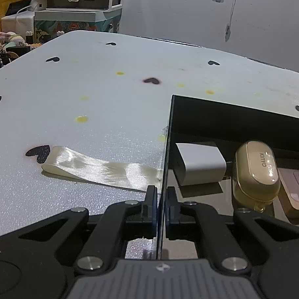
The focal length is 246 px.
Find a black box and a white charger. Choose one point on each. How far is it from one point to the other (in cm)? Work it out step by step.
Black box: pixel (248, 122), depth ≈ 23.9 cm
White charger: pixel (199, 163), depth ≈ 21.5 cm
Difference across the image ≈ 6.6 cm
Depth difference = 23.9 - 21.5 = 2.4 cm
Total distance = √(difference across the image² + depth difference²) = √(6.6² + 2.4²) = 7.0 cm
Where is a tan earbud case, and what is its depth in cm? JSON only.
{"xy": [255, 173], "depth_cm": 19.9}
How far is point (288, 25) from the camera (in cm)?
99.4
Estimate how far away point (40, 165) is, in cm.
22.2
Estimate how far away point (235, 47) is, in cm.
111.8
